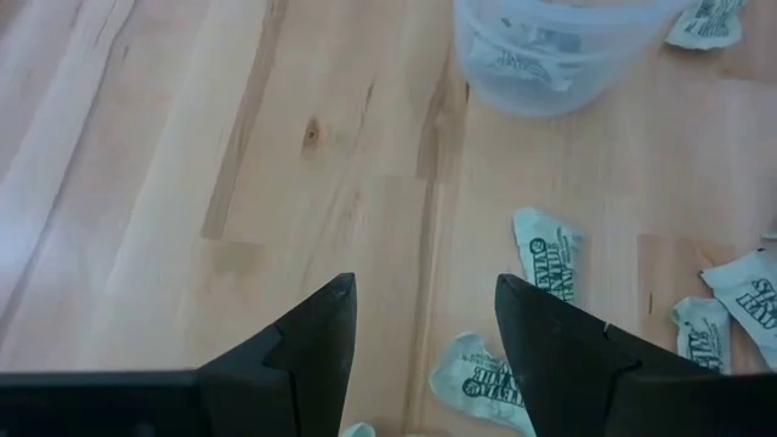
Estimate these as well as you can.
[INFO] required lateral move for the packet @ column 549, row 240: right
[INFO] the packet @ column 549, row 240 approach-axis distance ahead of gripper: 75 millimetres
